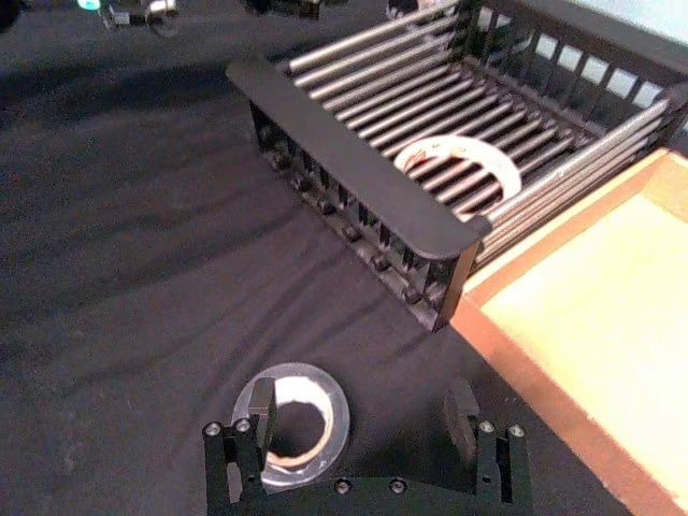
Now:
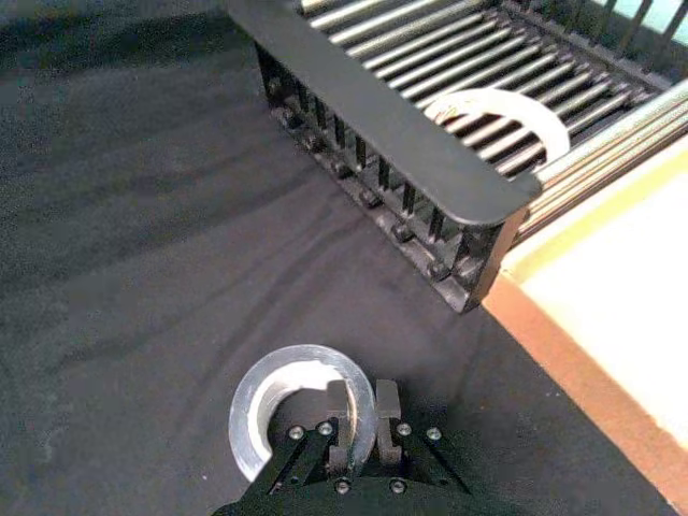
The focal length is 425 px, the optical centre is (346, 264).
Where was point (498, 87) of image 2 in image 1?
[461, 134]
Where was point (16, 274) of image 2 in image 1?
[33, 305]
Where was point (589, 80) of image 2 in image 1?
[539, 126]
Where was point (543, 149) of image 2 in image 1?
[500, 188]
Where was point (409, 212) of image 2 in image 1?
[385, 244]
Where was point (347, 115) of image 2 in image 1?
[331, 167]
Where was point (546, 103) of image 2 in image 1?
[503, 147]
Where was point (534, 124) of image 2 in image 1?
[492, 166]
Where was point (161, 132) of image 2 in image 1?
[163, 174]
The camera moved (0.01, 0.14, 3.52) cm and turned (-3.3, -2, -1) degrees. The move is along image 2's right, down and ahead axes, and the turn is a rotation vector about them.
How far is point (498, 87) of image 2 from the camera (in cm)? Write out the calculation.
Same point in image 1: (461, 134)
Lens distortion: small
Without the rotation = (461, 134) rotated by (3.3, 2, 1) degrees = (482, 107)
Disparity in y = 107 - 87 = 20 px
Pixels from centre = 107 - 264 = -157 px
Depth = (focal length · move down - pixels from centre · move ahead) / disparity = (425 · 0.14 - (-157) · 3.52) / 20 = (59.5 - (-552.64)) / 20 = 612.14 / 20 = 30.6 cm
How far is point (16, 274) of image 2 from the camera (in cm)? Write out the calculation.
Same point in image 1: (33, 305)
Lens distortion: small
Without the rotation = (33, 305) rotated by (3.3, 2, 1) degrees = (56, 275)
Disparity in x = 56 - 16 = 40 px
Pixels from centre = 56 - 346 = -290 px
Depth = (focal length · move right - pixels from centre · move ahead) / disparity = (425 · 0.01 - (-290) · 3.52) / 40 = (4.25 - (-1020.8)) / 40 = 1025.05 / 40 = 25.6 cm
